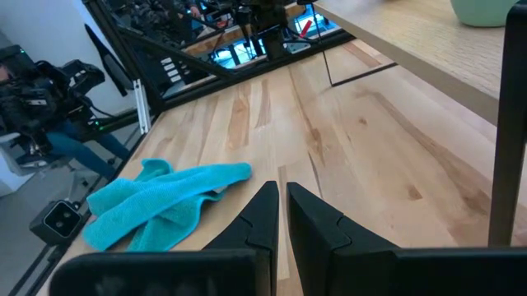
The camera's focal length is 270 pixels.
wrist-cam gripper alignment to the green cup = 10.0 centimeters right, then 7.3 centimeters up
